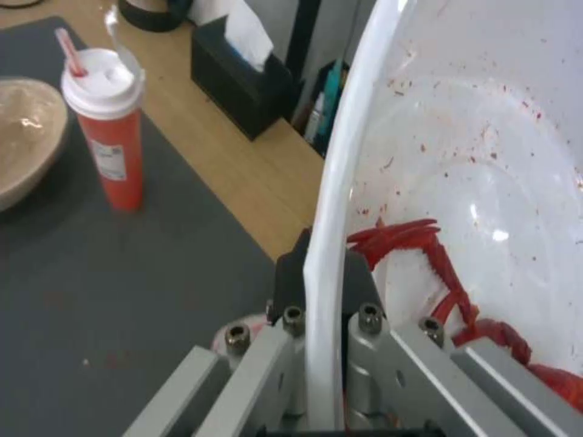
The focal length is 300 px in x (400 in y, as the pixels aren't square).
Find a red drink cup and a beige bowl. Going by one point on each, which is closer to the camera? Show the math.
Red drink cup: pixel (104, 98), depth ~ 35.9 cm
Beige bowl: pixel (33, 110), depth ~ 49.0 cm
Compare the depths: 35.9 < 49.0
Closer to the camera: red drink cup
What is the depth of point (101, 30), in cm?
67.9
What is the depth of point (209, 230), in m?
0.54
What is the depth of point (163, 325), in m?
0.45
